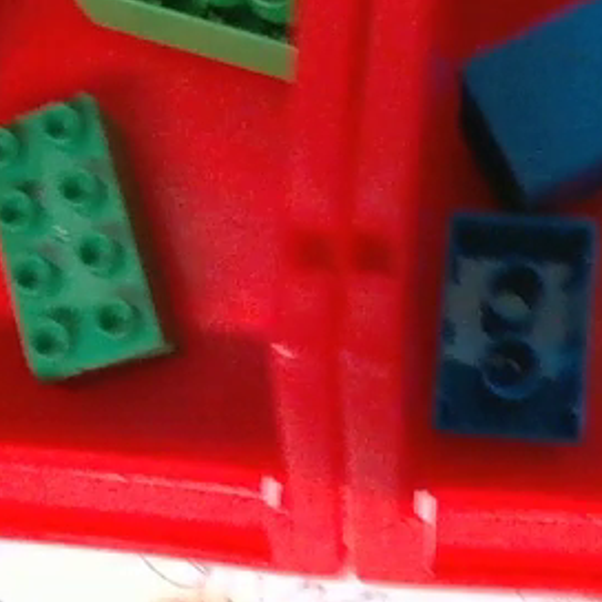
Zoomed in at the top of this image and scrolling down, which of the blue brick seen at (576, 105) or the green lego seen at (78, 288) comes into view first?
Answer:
the blue brick
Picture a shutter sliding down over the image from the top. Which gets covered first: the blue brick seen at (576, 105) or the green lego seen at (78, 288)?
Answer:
the blue brick
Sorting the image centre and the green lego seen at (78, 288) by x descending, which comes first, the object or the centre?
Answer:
the centre
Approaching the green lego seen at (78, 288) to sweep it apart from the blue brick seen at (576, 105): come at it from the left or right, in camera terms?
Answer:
right
